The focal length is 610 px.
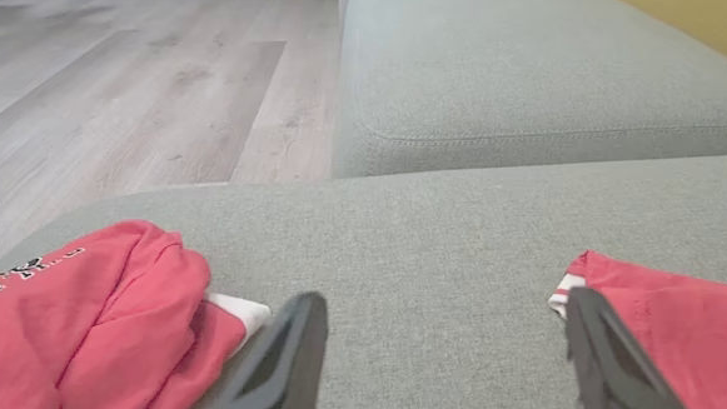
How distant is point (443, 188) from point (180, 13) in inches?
112.44

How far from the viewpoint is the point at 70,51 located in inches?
97.86

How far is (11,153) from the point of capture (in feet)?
5.24

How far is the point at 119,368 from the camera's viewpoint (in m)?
0.26

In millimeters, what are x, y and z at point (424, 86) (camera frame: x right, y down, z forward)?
(74, -137, 727)

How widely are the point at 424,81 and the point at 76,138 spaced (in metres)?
1.22

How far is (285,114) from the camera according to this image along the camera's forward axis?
68.06 inches

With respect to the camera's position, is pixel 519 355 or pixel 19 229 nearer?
pixel 519 355

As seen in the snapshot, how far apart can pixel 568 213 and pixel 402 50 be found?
1.707 feet

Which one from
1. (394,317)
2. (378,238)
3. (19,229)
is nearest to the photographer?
(394,317)

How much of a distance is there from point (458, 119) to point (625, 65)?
0.24m

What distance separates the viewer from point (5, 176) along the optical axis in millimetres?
1475

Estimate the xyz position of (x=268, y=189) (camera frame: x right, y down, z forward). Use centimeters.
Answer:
(-7.3, -1.1, 50.1)

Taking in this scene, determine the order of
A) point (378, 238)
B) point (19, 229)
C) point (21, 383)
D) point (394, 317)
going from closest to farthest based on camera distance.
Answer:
point (21, 383) < point (394, 317) < point (378, 238) < point (19, 229)

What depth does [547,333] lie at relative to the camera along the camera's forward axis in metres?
0.29

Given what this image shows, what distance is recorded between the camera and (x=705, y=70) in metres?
0.74

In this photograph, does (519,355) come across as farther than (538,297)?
No

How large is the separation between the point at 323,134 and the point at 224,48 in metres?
0.99

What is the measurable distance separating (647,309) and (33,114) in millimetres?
1941

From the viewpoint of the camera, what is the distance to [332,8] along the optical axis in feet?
9.85

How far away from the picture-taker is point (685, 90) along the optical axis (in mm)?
683

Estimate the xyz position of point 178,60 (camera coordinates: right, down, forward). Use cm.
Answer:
(-64.1, -50.2, 229.7)
